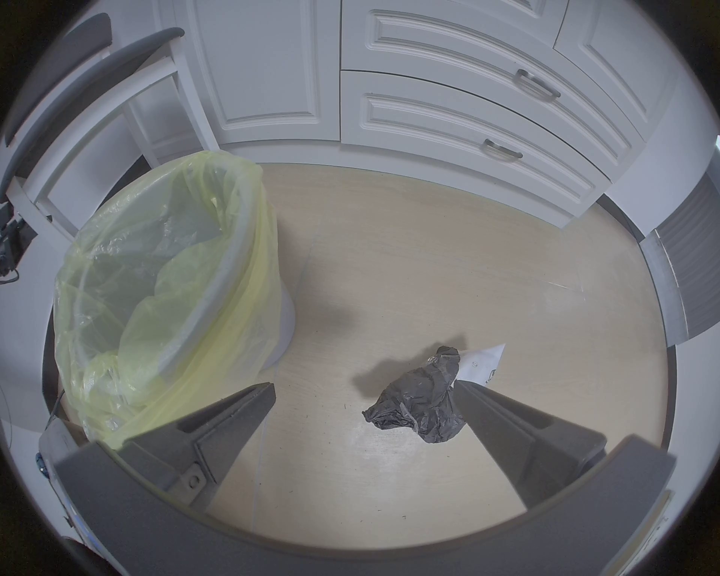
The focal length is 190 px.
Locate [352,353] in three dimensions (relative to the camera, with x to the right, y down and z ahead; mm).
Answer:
(-12, 107, 314)

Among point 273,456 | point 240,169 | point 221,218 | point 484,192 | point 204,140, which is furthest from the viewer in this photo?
point 484,192

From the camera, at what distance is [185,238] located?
0.591 ft

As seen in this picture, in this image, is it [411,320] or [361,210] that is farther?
[361,210]

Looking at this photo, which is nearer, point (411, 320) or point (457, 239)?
point (411, 320)

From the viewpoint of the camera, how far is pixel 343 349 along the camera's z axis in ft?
1.035

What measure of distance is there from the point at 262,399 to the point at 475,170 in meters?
0.605

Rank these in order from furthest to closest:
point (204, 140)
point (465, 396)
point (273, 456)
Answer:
point (204, 140) → point (273, 456) → point (465, 396)

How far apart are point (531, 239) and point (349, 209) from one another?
1.729 feet

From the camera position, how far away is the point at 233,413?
0.054 metres

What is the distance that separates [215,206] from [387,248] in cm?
31.4

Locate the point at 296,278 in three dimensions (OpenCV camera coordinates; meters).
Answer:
(-0.121, -0.018, 0.364)

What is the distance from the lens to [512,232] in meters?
0.449

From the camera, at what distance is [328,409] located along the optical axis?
275 millimetres

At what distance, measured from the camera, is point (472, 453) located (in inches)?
9.59

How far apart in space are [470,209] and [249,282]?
0.558m

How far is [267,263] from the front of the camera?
129mm

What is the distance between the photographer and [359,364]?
12.07 inches

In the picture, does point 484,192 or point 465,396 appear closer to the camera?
point 465,396

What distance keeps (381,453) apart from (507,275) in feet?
1.473

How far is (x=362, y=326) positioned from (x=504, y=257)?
38.8 cm

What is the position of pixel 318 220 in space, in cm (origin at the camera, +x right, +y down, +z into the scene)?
(-9.5, -15.4, 42.3)

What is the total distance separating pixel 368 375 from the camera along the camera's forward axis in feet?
0.984
